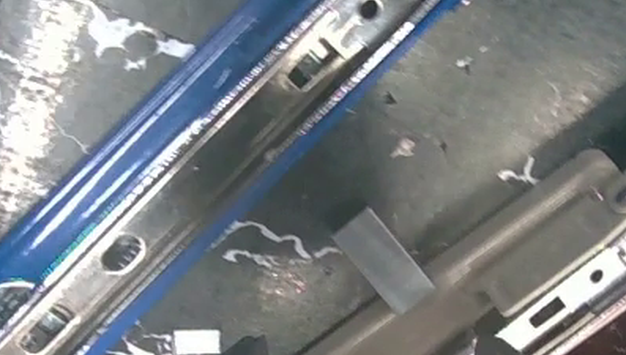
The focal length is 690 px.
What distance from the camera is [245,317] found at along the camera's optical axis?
0.183 m

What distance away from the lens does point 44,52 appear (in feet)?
0.525

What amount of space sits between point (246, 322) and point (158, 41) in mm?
75

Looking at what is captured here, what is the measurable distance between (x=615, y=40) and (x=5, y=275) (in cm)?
16.0

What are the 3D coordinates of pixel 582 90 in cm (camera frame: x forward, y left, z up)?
(17.2, -7.0, 2.2)

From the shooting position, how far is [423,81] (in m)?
0.168

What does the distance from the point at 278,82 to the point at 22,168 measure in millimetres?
69

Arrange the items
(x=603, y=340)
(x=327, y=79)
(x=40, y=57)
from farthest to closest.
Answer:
(x=603, y=340), (x=40, y=57), (x=327, y=79)

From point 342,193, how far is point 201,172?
44 millimetres

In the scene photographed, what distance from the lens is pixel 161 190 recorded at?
0.143m

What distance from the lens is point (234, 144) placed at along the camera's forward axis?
5.63 inches

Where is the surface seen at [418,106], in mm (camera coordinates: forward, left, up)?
(170, -27, 17)

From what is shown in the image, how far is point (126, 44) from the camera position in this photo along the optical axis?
16.1cm

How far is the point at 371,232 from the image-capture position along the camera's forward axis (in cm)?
17.6

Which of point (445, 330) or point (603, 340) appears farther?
point (603, 340)

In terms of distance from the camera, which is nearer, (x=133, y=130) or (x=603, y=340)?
(x=133, y=130)

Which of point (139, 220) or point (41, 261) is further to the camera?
point (41, 261)

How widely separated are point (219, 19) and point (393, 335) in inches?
3.53

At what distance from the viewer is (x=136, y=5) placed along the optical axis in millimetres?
159

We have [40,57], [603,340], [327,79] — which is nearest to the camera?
[327,79]

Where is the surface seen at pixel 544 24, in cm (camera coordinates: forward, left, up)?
(16.7, -5.7, 3.8)

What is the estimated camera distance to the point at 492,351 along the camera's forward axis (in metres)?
0.118

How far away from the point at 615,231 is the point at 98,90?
0.410 ft
